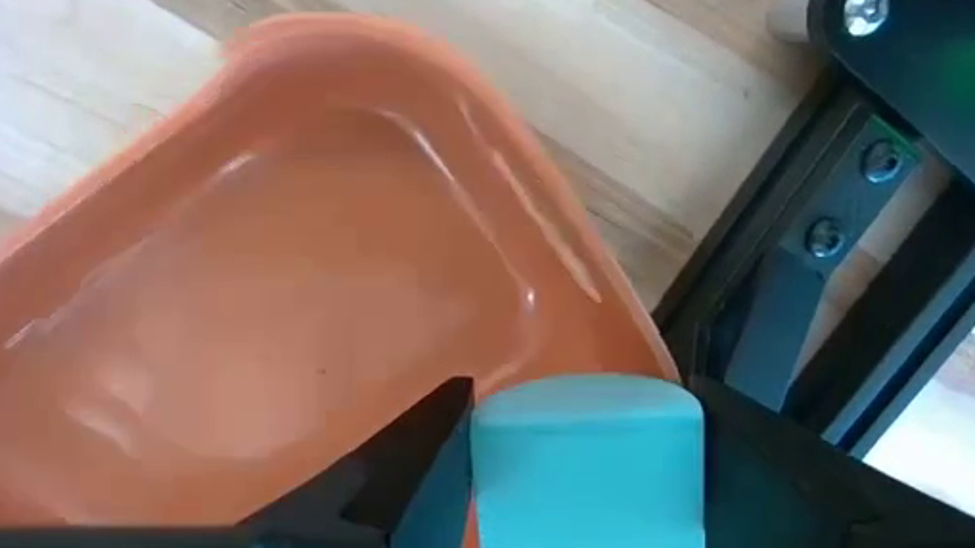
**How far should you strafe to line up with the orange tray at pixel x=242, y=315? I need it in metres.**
left by 0.076

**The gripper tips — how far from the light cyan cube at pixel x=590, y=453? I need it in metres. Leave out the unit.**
0.016

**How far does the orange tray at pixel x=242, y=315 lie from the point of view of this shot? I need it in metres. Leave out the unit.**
0.148

